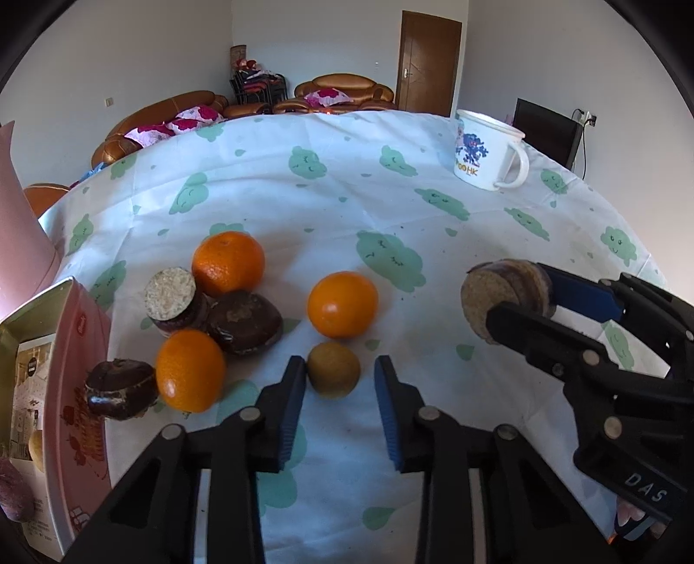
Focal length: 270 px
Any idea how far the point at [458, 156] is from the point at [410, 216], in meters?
roughly 0.171 m
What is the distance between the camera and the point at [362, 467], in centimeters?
Close to 10.0 cm.
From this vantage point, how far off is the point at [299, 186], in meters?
Around 0.256 m.
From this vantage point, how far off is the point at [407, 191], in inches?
Roughly 10.4 in.
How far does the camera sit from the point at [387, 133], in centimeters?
I'd say 32.2 cm.
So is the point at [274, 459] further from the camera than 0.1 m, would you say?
No
